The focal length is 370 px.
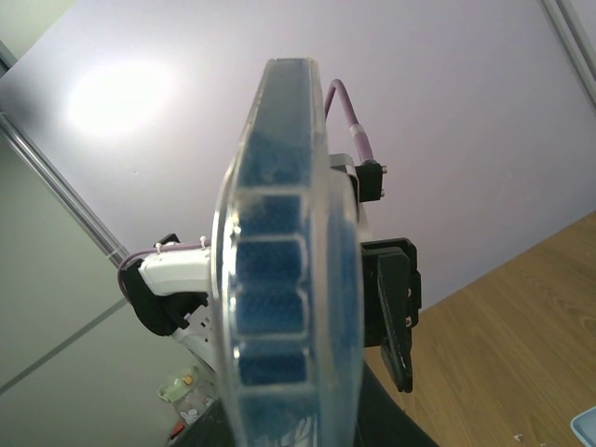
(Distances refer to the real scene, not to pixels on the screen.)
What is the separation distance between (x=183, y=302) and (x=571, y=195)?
2.611 ft

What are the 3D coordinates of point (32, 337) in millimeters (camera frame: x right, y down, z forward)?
(-702, 296, 946)

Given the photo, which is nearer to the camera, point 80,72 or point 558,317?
point 558,317

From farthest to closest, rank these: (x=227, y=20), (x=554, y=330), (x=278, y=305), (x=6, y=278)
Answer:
(x=6, y=278) > (x=227, y=20) > (x=554, y=330) > (x=278, y=305)

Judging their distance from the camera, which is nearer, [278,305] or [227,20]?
[278,305]

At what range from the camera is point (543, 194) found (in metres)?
0.764

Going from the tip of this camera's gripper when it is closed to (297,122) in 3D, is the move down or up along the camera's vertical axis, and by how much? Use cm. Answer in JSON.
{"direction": "up", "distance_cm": 5.4}

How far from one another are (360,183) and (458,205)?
64.4 centimetres

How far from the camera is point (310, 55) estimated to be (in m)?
0.715

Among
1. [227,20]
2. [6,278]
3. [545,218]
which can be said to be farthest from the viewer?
[6,278]

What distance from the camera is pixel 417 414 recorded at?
570 mm

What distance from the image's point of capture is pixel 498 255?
31.63 inches

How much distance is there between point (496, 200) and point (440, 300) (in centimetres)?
25.4

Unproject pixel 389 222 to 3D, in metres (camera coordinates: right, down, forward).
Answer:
(0.198, -0.006, 0.801)

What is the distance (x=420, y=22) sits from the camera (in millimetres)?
689

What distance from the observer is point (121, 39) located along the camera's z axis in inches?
28.47

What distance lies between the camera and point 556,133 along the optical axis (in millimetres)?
730

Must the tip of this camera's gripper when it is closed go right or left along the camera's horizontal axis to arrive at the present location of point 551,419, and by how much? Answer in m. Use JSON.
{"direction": "right", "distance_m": 0.307}

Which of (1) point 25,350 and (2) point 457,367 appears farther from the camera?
(1) point 25,350

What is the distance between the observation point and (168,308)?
1.697ft

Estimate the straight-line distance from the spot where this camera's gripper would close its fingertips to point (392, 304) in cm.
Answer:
11.5

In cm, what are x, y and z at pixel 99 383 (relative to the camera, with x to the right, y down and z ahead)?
(-54.5, 43.0, 98.1)

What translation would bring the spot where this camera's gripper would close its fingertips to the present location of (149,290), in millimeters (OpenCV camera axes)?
(-207, 57, 405)

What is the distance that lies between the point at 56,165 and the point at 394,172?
74.6cm

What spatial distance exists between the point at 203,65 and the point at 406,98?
1.357 feet

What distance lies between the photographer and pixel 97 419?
1.009 metres

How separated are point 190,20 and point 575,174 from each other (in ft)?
2.759
